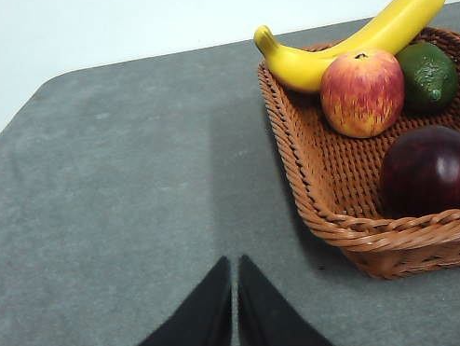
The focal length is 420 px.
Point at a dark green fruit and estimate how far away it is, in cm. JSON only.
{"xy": [427, 76], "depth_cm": 36.0}
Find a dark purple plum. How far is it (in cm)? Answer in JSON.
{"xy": [436, 171], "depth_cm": 24.3}
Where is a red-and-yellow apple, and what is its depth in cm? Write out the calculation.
Location: (362, 92)
Edges: (357, 50), (368, 137)
Apparent size = √((368 - 357)² + (137 - 50)²) = 88 px
Physical size ≈ 7.4 cm
Depth = focal length · physical size / apparent size = 420 · 7.4 / 88 = 35.3 cm
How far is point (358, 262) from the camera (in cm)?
25.3
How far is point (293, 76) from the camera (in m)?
0.396
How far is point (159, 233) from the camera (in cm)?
32.9
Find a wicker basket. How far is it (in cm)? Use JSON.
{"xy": [414, 236], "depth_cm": 20.4}
